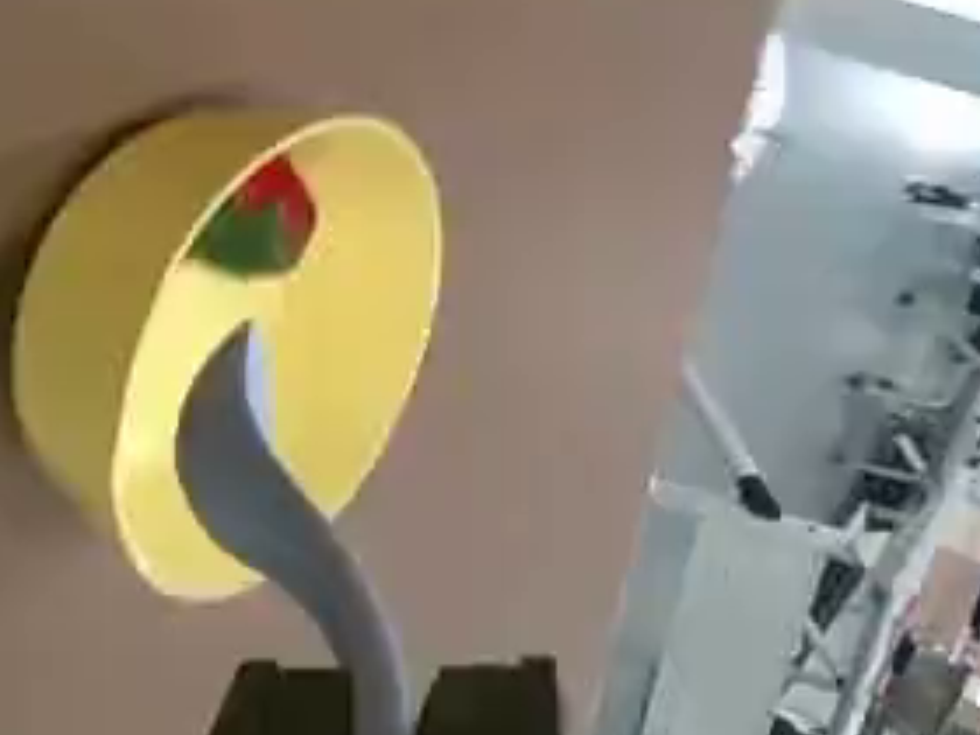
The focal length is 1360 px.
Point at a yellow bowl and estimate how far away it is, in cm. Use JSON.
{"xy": [117, 323], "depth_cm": 27.0}
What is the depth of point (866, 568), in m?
2.44
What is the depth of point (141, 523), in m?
0.32
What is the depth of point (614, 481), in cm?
71.7
